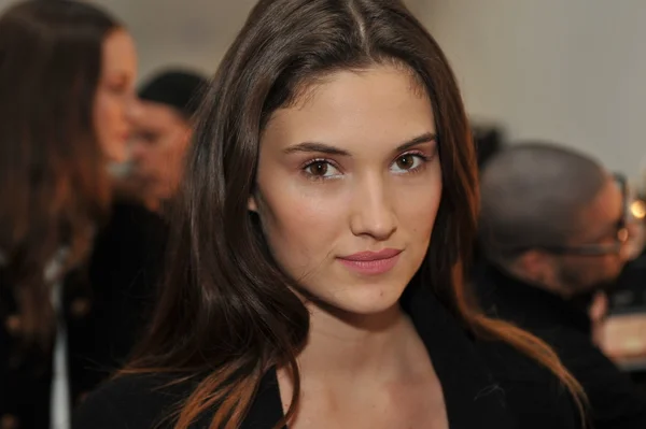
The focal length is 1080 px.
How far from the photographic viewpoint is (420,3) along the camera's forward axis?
10.5ft

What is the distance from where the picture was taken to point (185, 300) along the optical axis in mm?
1704

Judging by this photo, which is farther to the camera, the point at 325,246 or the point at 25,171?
the point at 25,171

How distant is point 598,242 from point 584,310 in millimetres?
167

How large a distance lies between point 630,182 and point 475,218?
5.37ft

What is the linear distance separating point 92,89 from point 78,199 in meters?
0.27

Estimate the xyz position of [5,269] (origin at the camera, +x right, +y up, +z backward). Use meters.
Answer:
(-0.73, -0.13, -2.49)

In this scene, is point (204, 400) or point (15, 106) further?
point (15, 106)

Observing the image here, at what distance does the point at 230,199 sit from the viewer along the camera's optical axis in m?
1.61

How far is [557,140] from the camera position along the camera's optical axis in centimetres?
359

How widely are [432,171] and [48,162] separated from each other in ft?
4.04

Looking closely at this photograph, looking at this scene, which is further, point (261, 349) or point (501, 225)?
point (501, 225)

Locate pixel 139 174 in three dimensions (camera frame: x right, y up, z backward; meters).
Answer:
(-0.59, 0.13, -3.47)

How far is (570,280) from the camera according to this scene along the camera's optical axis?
2535 millimetres

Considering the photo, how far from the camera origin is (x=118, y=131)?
2.73m

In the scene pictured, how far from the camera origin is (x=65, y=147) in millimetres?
2580

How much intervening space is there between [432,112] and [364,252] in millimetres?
244

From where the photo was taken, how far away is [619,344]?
9.36ft

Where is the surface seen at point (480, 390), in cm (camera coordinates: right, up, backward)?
(26, -29, -178)

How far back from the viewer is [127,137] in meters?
3.23

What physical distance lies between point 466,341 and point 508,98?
2179 millimetres
